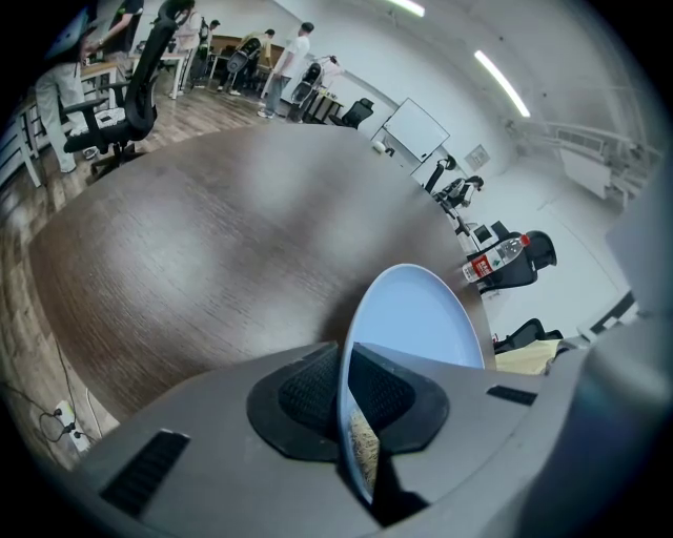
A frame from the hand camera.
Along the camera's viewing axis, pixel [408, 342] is 15.2 centimetres out.
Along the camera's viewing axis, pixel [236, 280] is 10.1 centimetres out.
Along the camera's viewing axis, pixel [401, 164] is 305.2 centimetres out.
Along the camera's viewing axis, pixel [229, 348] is 8.0 centimetres out.
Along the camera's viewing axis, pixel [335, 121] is 243.5 centimetres out.
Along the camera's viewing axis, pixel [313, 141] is 30.7 centimetres out.
